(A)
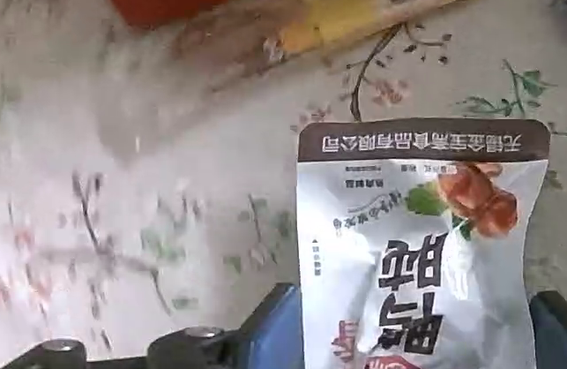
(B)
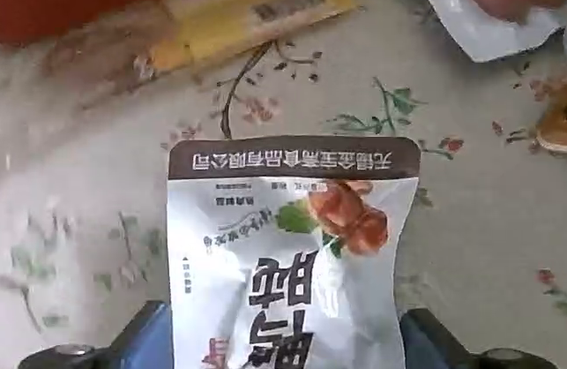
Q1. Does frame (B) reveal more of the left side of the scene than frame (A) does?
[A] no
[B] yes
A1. A

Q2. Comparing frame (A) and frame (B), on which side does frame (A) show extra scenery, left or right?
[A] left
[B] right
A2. A

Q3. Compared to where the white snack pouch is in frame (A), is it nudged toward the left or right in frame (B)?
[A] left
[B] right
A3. A

